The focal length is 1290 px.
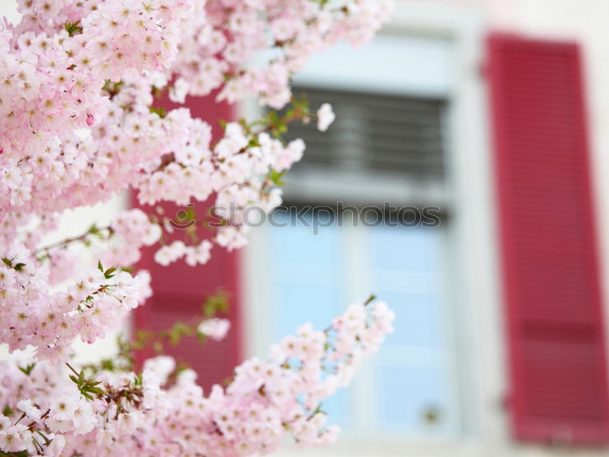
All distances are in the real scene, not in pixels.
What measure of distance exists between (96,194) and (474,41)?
383 centimetres

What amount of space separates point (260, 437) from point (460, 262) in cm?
314

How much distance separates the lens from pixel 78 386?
2.92 m

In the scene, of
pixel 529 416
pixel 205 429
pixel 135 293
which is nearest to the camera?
pixel 135 293

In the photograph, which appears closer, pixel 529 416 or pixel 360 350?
pixel 360 350

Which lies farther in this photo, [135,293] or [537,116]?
[537,116]

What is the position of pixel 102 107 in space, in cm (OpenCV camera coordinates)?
(-43, -26, 275)

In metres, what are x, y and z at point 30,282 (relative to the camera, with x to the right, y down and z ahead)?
(-0.60, 0.12, 2.81)

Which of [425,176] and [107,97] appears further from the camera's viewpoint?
[425,176]

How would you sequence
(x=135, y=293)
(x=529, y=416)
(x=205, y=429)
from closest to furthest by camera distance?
(x=135, y=293) < (x=205, y=429) < (x=529, y=416)

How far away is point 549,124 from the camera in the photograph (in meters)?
6.52

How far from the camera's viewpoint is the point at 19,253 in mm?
2840

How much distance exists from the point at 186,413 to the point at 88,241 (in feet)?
1.76

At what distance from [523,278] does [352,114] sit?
120 centimetres

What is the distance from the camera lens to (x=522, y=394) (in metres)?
5.98

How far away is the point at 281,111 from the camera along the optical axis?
6.66 m

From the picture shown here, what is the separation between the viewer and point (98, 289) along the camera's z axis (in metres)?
2.77

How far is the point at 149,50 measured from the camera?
106 inches

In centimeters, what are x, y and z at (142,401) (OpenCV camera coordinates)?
(-38, 41, 307)

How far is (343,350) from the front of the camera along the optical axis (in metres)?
3.44

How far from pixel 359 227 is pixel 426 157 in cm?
51

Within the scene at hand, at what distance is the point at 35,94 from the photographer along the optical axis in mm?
2609

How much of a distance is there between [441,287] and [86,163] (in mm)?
3555
